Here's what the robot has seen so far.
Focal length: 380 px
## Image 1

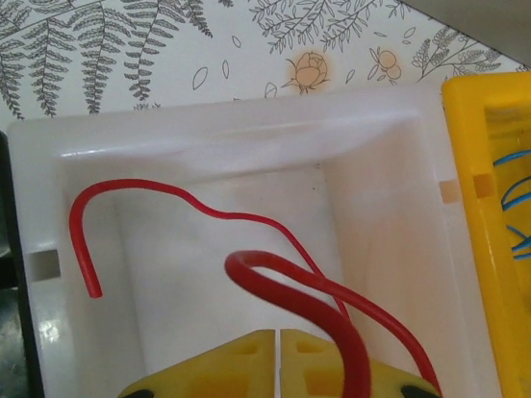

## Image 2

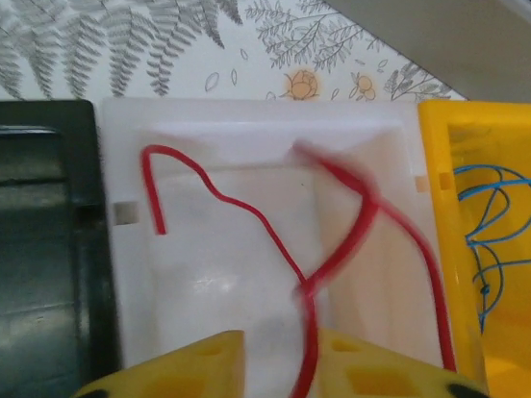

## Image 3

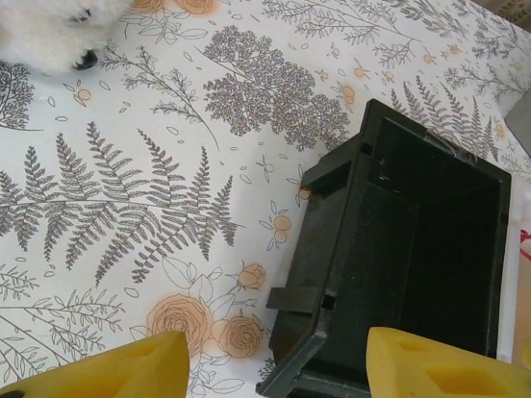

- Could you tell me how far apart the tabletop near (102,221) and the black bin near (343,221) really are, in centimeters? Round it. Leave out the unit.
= 14
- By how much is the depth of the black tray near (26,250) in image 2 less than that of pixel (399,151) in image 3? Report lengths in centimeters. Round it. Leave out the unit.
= 15
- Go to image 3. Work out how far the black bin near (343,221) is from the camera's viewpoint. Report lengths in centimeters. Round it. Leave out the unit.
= 20
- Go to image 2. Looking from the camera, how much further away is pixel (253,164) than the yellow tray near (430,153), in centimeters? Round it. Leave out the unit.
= 4
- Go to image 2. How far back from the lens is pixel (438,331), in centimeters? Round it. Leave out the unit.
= 14
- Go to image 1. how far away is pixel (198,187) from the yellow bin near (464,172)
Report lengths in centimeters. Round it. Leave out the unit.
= 11
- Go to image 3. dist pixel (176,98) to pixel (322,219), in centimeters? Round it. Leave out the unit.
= 13
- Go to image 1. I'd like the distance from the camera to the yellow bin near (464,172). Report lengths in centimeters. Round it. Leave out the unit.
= 11
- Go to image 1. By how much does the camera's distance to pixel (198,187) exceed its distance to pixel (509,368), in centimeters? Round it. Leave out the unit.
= 6
